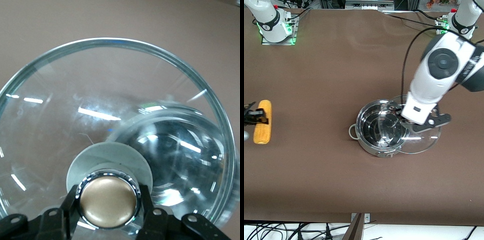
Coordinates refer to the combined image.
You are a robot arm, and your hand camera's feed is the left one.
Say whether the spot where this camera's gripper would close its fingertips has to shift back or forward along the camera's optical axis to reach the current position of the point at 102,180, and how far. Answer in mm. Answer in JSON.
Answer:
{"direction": "back", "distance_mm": 32}

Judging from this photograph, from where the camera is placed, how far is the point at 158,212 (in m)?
0.114

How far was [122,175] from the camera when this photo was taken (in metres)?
0.134

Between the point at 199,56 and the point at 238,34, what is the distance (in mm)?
98

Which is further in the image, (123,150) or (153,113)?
(153,113)

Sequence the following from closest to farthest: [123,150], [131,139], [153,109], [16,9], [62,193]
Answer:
1. [123,150]
2. [153,109]
3. [131,139]
4. [62,193]
5. [16,9]

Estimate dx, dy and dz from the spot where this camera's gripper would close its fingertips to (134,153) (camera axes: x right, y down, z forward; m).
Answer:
(0.021, -0.037, -0.006)

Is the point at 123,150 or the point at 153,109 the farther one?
the point at 153,109

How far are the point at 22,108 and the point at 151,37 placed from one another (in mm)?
310

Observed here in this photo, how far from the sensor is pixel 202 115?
19.7cm

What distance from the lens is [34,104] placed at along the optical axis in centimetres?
27.2

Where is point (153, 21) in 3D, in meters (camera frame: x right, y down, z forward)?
(0.072, -0.213, 0.418)

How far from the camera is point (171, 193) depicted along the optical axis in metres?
0.218

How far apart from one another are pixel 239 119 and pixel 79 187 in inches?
16.94

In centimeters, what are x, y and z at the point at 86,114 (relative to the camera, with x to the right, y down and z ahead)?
(-5.2, -0.9, 30.3)

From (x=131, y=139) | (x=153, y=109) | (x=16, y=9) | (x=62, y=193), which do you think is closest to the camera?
(x=153, y=109)

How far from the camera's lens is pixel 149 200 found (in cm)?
13.1

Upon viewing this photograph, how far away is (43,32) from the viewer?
0.420 metres

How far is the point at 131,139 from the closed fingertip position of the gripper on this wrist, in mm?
75

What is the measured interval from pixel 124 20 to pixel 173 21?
105mm

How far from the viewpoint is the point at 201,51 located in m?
0.423

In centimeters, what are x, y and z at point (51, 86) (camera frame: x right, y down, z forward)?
(-10.8, -5.2, 30.4)

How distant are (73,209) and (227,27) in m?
0.472

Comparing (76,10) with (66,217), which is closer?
(66,217)

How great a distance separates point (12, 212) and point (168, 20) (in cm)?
43.7

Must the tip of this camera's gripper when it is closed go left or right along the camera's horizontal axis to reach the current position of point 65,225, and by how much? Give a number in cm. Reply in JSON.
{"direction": "left", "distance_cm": 2.4}

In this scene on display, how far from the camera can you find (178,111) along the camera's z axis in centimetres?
19.9
